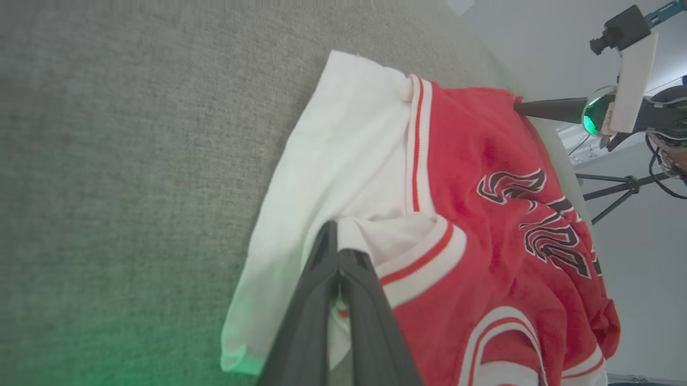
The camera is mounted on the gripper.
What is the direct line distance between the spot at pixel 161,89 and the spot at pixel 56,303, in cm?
7.0 centimeters or so.
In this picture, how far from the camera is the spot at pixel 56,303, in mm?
The spot at pixel 56,303 sits about 64 millimeters away.
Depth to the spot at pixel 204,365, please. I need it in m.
0.079 meters.
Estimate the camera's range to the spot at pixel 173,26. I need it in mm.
Roughly 97 millimeters.
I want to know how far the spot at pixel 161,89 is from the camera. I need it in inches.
3.5 inches from the camera.
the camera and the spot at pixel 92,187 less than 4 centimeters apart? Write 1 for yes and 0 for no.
0
